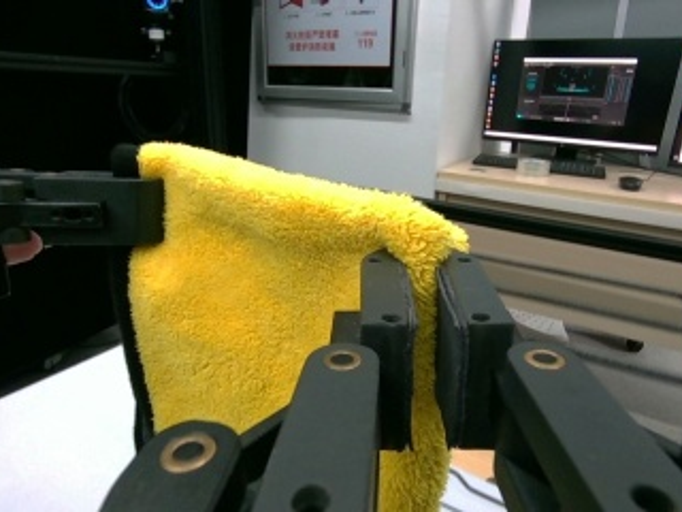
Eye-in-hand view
The distance from the camera to point (67,342) is 176.2 cm.
The distance from the camera to point (525,370) is 6.7 cm.
Depth-wise, point (24,284) exceeds point (640,321) by 35.0 cm.
